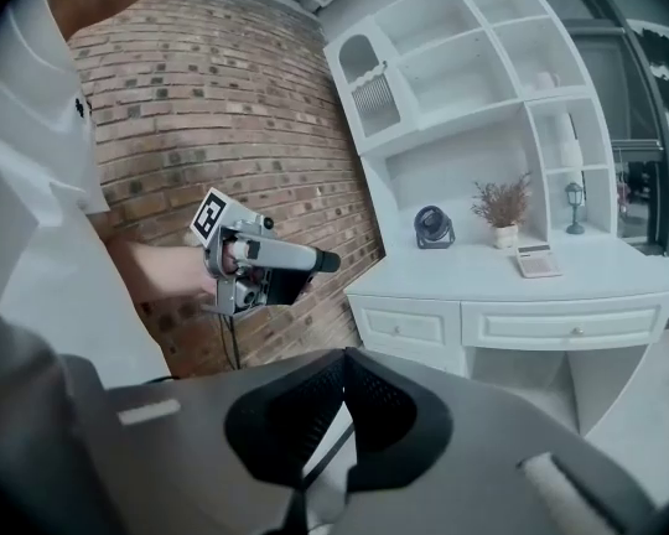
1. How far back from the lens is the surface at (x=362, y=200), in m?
1.047 m
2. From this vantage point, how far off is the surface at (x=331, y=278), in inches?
33.3 in
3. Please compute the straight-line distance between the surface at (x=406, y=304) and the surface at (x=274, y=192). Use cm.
59.8 cm
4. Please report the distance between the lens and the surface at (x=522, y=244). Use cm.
50.3 cm
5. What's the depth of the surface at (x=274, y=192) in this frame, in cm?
64.9 cm
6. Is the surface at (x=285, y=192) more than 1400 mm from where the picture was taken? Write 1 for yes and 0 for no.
0
